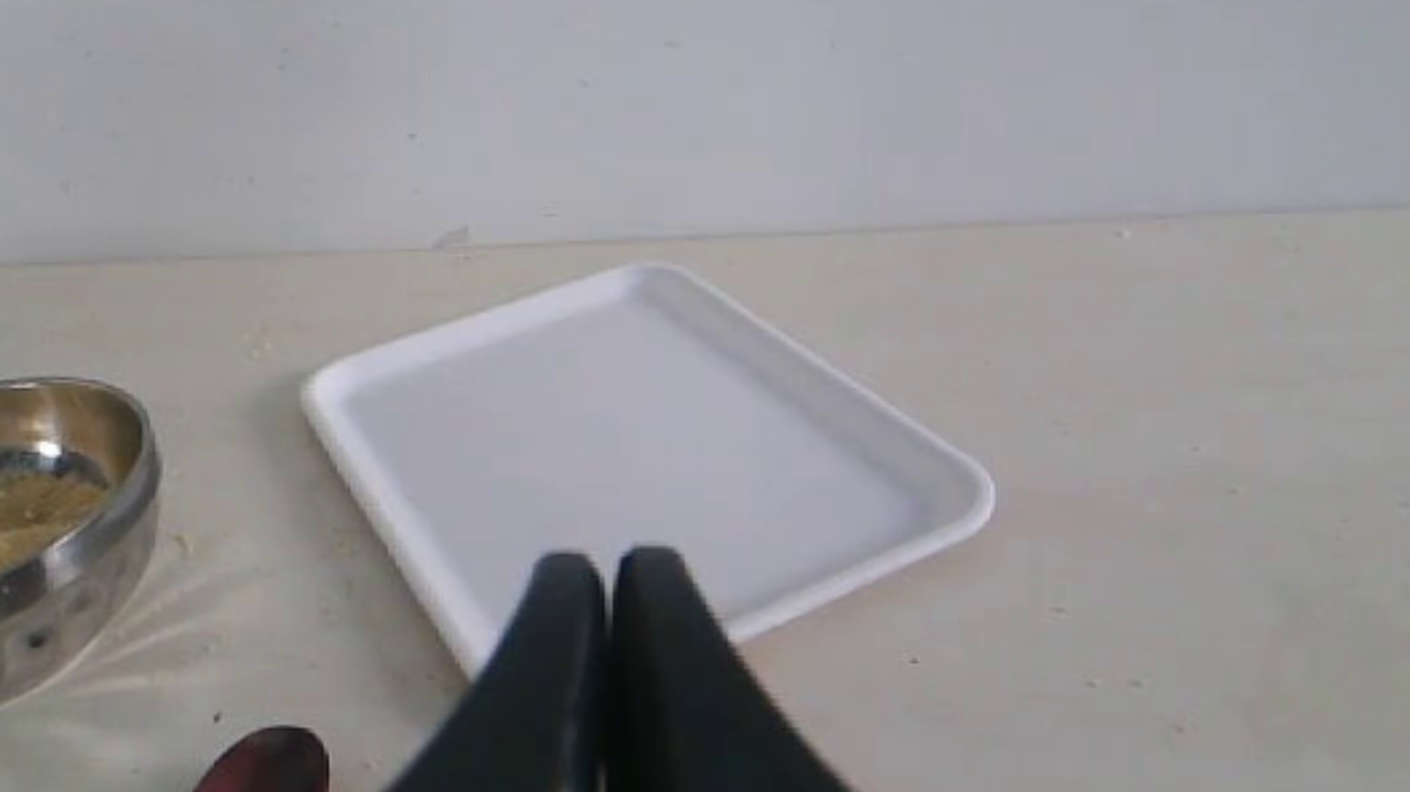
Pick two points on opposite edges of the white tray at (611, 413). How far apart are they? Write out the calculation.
Actual size ~ 19.7 cm
Edges: (390, 547), (868, 391)
Size in pixels = sqrt((868 - 390)**2 + (547 - 391)**2) = 503 px
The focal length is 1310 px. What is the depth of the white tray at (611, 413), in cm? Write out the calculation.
Distance from the camera = focal length * actual size / size in pixels = 1310 * 19.7 / 503 = 51.3 cm
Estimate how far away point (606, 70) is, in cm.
66.4
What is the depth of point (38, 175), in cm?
74.9
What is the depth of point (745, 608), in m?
0.43
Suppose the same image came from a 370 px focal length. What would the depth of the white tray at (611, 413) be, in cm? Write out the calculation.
Distance from the camera = focal length * actual size / size in pixels = 370 * 19.7 / 503 = 14.5 cm
